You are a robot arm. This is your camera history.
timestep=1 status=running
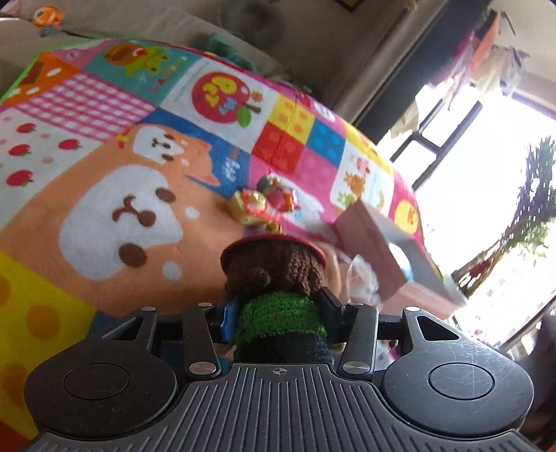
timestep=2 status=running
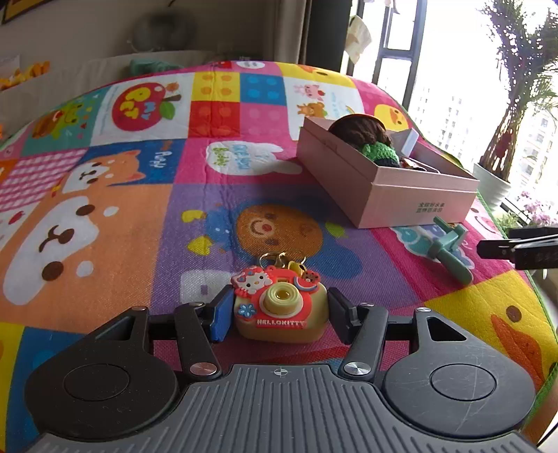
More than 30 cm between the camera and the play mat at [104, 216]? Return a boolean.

False

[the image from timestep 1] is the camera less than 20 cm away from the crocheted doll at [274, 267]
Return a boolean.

True

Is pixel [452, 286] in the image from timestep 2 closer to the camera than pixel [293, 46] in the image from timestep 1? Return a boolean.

True

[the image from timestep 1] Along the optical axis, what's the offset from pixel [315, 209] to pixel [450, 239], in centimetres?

~175.5 cm

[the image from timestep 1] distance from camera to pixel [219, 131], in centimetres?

~44.7 cm

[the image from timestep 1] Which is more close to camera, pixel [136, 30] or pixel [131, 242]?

Pixel [131, 242]

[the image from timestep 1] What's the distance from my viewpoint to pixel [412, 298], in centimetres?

~30.4 cm

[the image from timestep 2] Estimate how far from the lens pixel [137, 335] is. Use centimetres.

~7.0 cm

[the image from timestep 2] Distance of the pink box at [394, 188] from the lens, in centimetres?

~23.2 cm

